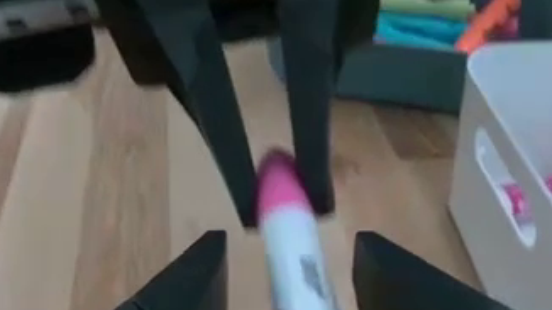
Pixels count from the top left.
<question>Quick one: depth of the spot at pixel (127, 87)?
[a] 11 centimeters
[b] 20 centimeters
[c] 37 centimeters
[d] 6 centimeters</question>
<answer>[c] 37 centimeters</answer>
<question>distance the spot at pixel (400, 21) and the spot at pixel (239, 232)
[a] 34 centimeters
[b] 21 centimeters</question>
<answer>[b] 21 centimeters</answer>
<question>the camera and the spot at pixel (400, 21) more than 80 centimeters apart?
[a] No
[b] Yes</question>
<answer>[a] No</answer>
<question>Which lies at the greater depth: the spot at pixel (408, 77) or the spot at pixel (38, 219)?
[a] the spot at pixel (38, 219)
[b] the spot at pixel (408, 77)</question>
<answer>[b] the spot at pixel (408, 77)</answer>
